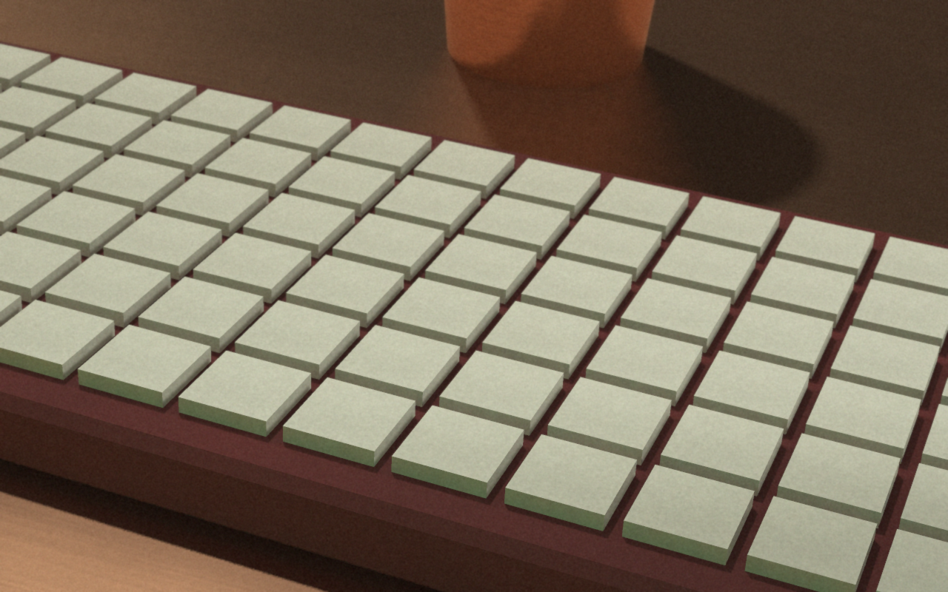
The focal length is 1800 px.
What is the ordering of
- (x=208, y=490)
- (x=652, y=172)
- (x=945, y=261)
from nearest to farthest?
(x=208, y=490), (x=945, y=261), (x=652, y=172)

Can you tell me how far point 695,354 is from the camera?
0.311 m

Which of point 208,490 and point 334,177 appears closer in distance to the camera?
point 208,490

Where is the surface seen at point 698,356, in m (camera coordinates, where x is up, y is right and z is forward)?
(-0.010, 0.039, 0.312)

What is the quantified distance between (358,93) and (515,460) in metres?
0.178

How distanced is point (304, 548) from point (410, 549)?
0.019 metres

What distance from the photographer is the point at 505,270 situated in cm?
33.4

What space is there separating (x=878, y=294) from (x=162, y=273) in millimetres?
131

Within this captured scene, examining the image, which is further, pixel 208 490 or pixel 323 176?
pixel 323 176

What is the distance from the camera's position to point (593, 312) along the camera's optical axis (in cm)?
32.3

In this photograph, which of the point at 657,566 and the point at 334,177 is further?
the point at 334,177

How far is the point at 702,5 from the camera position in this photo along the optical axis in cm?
50.9

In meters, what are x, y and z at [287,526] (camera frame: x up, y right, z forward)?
(-0.036, -0.029, 0.283)

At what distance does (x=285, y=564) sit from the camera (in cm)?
28.3

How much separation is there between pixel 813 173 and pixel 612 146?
0.047 metres

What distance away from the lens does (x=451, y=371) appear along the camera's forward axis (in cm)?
30.8

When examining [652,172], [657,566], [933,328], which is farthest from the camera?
[652,172]

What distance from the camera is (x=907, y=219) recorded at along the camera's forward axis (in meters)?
0.398

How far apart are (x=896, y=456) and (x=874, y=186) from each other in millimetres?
134

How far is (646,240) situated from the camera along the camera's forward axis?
34.7 cm

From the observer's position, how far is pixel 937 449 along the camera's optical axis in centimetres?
29.0

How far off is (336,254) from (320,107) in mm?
104

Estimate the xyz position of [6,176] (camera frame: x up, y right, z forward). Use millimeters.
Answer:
(24, -94, 361)
